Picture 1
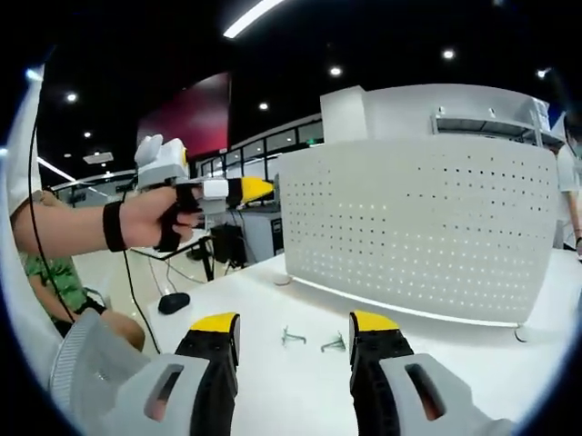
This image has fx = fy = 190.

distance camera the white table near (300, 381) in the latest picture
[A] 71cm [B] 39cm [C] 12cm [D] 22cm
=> D
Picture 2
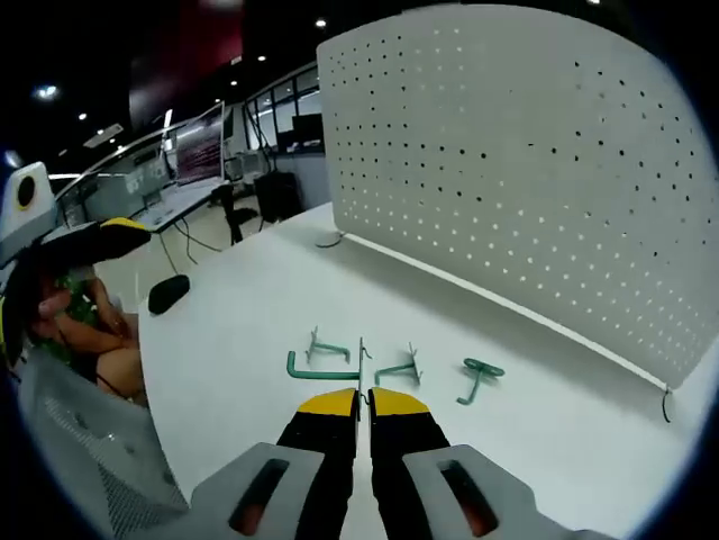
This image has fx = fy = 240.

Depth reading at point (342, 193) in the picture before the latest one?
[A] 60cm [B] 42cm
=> B
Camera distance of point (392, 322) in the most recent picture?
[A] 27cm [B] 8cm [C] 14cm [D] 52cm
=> A
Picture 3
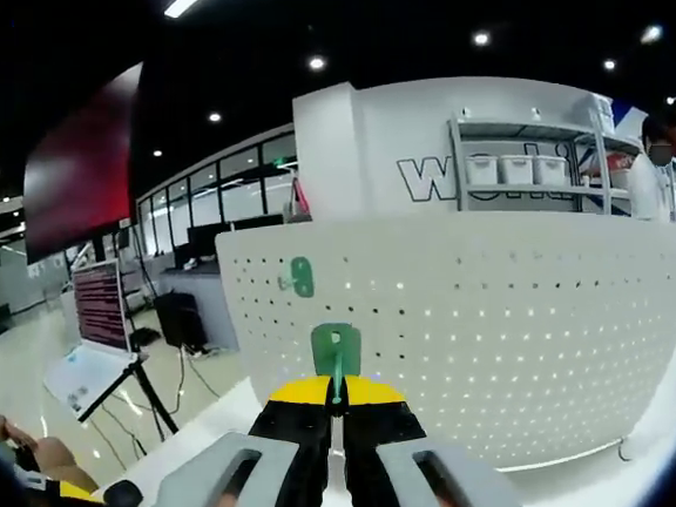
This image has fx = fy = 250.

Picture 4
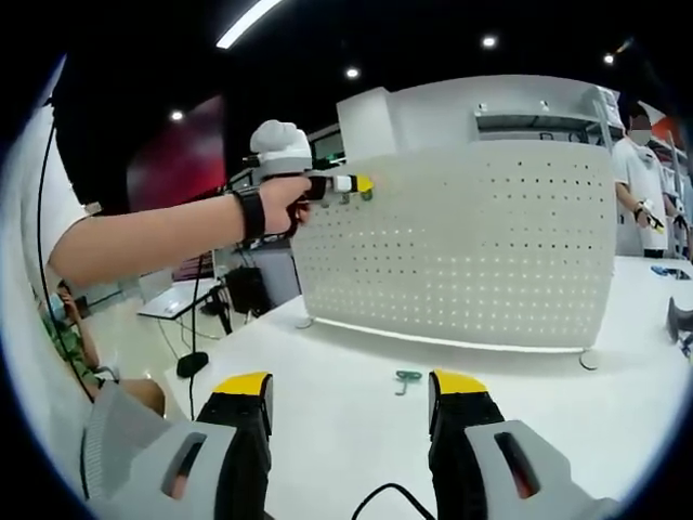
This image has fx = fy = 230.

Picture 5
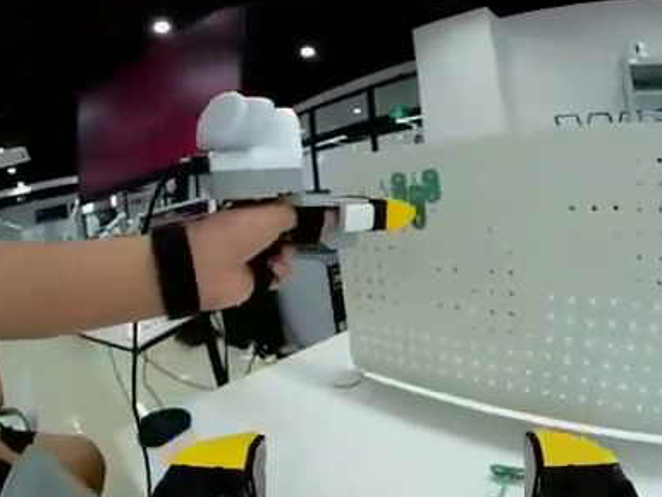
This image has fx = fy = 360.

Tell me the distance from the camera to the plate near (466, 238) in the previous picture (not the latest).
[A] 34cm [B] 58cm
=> A
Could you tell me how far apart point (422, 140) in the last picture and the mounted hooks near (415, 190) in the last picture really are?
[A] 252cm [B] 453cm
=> A
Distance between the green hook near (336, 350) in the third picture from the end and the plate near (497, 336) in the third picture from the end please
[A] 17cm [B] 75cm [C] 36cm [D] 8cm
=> A
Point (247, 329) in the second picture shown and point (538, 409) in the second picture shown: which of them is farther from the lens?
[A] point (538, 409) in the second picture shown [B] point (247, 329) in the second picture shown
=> B
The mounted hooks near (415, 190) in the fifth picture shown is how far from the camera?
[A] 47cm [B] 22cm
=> A
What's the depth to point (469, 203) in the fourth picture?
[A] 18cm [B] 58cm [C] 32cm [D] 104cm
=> C
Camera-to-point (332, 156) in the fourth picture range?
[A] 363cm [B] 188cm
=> A
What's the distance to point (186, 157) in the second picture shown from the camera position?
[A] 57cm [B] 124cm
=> A
